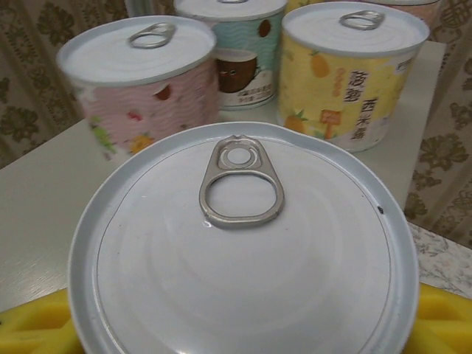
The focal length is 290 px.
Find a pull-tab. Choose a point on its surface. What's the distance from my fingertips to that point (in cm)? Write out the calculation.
Where the fingertips would meet: at (241, 286), depth ≈ 9.3 cm
Pull-tab: at (258, 165), depth ≈ 7.8 cm
Forward = object depth - fingertip depth = 7.8 - 9.3 = -1.5 cm
Right of the fingertips ≈ 0.4 cm
Down from the fingertips ≈ -3.9 cm
Straight-line distance = √(forward² + right² + down²) = √((-1.5)² + 0.4² + (-3.9)²) = 4.2 cm
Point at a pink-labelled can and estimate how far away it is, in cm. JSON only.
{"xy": [141, 74], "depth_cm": 12.2}
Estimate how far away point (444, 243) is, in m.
0.52
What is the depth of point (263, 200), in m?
0.07
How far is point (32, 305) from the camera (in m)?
0.07
